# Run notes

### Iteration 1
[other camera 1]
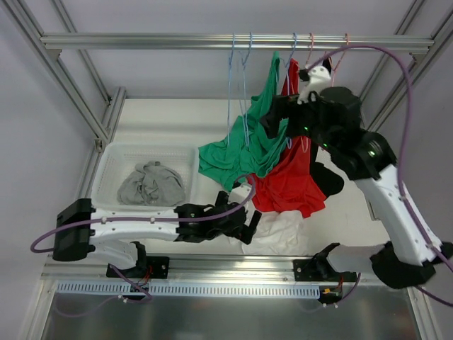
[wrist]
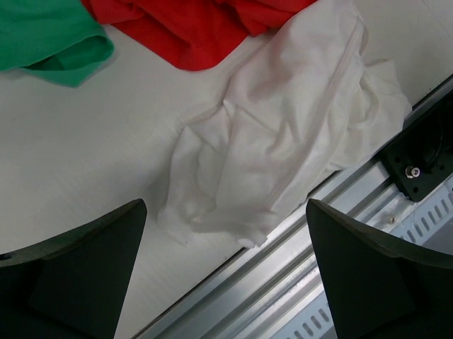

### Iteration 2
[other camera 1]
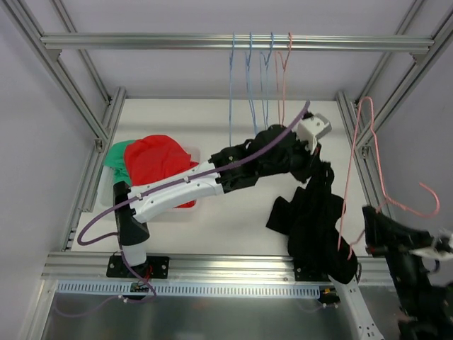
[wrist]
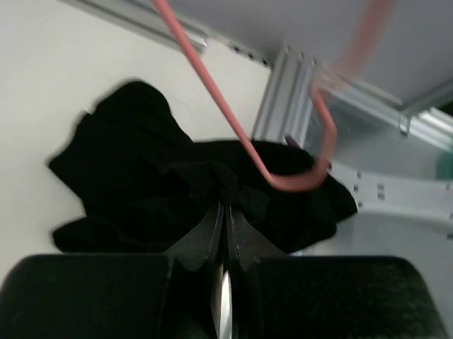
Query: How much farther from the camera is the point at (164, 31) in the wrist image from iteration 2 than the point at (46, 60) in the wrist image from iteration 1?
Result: 22.2 cm.
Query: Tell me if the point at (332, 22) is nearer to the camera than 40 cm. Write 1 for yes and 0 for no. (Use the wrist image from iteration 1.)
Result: 1
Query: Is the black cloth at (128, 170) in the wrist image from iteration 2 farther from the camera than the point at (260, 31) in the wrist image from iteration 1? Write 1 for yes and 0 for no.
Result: 1
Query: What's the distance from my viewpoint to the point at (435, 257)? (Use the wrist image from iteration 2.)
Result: 50.6 cm.
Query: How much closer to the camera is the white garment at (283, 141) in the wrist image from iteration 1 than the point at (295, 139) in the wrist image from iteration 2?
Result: 24.7 cm.
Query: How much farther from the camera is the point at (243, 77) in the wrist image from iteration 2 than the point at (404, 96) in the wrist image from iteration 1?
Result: 20.5 cm.
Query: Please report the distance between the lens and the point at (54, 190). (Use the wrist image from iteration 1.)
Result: 23.5 cm.
